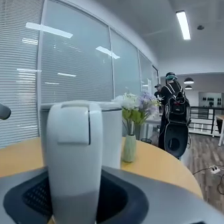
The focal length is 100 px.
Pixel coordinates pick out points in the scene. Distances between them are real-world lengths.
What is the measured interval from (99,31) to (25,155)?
168.1 cm

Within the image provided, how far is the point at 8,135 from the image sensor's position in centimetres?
50.7

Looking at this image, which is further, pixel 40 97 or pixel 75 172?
pixel 40 97

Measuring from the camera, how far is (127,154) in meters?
0.439

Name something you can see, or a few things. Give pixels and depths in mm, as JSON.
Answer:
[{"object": "kettle handle", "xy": [69, 173], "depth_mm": 58}]

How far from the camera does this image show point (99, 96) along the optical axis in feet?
4.239

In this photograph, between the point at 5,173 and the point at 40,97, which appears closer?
the point at 5,173

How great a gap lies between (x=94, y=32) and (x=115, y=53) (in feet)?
1.546

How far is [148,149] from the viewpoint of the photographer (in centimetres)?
59.4

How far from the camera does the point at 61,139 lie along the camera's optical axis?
56 millimetres

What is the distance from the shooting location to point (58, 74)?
2.729 feet

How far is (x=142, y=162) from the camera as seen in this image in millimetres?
437

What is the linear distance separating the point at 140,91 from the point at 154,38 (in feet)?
6.868

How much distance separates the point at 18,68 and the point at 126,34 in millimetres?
2025

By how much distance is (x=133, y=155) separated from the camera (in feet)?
1.462

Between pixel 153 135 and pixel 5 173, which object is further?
pixel 153 135

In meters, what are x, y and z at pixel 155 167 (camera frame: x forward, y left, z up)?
(0.393, -0.190, -0.220)

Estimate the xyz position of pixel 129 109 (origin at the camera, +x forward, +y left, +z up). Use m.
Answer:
(0.385, -0.064, 0.007)
